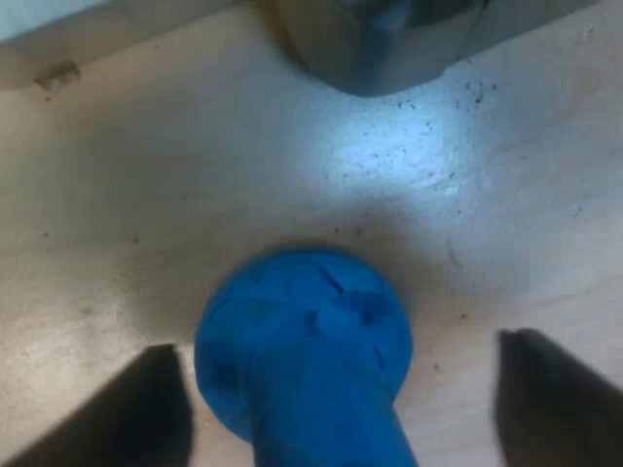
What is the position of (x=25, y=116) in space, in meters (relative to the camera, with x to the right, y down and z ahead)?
(-0.060, -0.027, 0.123)

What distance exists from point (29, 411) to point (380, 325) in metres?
0.09

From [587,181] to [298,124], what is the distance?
71 mm

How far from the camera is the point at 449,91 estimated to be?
13.2 cm

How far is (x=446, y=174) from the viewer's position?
13.8 cm

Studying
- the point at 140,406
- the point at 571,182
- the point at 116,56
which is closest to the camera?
the point at 140,406

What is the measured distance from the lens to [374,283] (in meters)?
0.13

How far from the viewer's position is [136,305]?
0.14 metres

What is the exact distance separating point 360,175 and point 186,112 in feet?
0.13

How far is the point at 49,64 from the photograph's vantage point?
107 mm

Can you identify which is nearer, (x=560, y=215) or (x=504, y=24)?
(x=504, y=24)

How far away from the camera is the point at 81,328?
0.448 feet

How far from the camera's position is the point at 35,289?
13.3 centimetres

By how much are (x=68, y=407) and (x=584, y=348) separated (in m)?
0.13

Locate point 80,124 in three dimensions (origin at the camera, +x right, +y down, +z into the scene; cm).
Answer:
(-5.0, -2.6, 12.4)

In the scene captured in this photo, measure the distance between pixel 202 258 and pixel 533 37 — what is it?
8.9 cm

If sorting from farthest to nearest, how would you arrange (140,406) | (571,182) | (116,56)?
(571,182)
(116,56)
(140,406)

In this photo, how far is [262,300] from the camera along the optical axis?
11.9 centimetres

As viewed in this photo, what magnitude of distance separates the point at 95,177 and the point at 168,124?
0.77 inches

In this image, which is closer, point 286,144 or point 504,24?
point 504,24

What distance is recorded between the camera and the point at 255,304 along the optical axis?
11.9cm

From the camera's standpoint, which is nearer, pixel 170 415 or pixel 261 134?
pixel 170 415

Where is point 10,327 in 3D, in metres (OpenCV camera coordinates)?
(-0.070, 0.018, 0.134)
